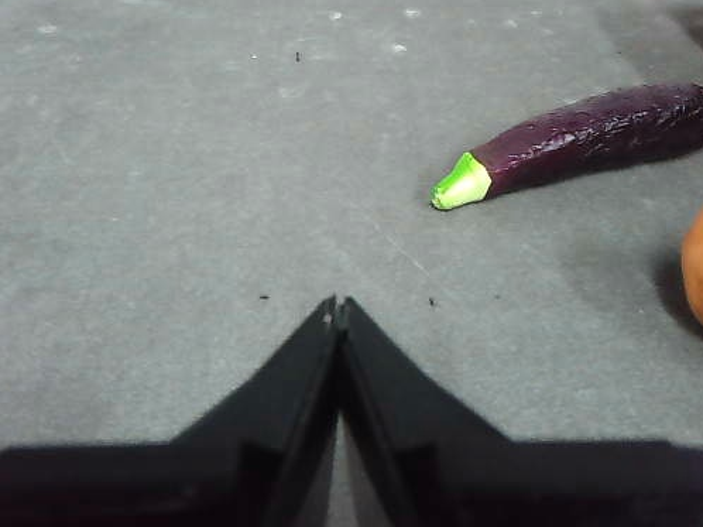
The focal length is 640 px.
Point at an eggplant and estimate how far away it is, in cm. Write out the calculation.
Position in the image: (648, 123)
Endpoints: (565, 106), (581, 173)
Size in the image = √((581 - 565)² + (173 - 106)²) = 69 px
Actual size ≈ 3.7 cm
Depth = focal length · actual size / size in the image = 640 · 3.7 / 69 = 34.3 cm
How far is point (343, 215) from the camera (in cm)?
32.7
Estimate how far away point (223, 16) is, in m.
0.551
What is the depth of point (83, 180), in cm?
35.7
